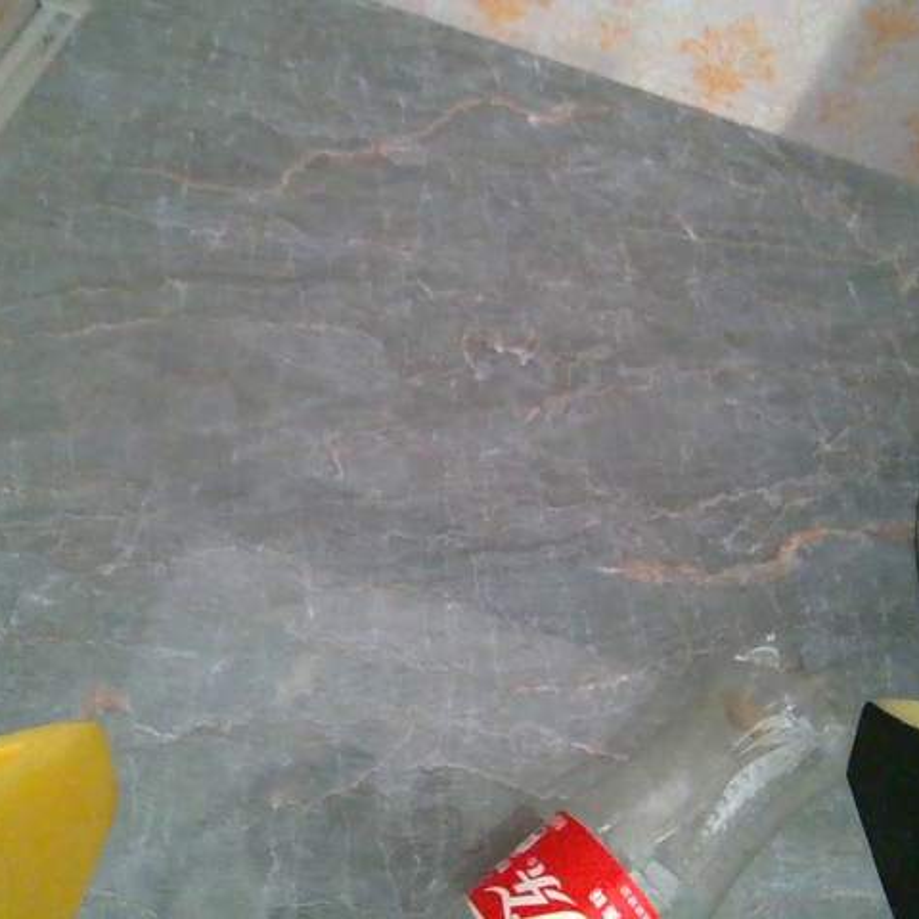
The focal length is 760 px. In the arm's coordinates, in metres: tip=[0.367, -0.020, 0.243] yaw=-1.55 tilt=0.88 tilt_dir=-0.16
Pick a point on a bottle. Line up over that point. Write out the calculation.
Bottle: at (655, 841)
Going straight down, the gripper lands at: (369, 771)
Error right in the picture ≈ 0.098 m
Error up in the picture ≈ -0.024 m
Picture right, in the arm's axes = (cos(yaw), sin(yaw)) = (cos(-1.55), sin(-1.55)) = (0.021, -1.000)
Picture up, in the arm's axes = (-sin(yaw), cos(yaw)) = (1.000, 0.021)
Move = error right · picture right + error up · picture up = 0.098 · (0.021, -1.000) + (-0.024) · (1.000, 0.021) = (-0.022, -0.099) m
Target = tip + move = (0.367, -0.020) + (-0.022, -0.099) = (0.345, -0.119) m
Distance to move = √((-0.022)² + (-0.099)²) = 0.101 m
Lined up to begin with (within 0.02 m)? 0.101 ≥ 0.02, so no
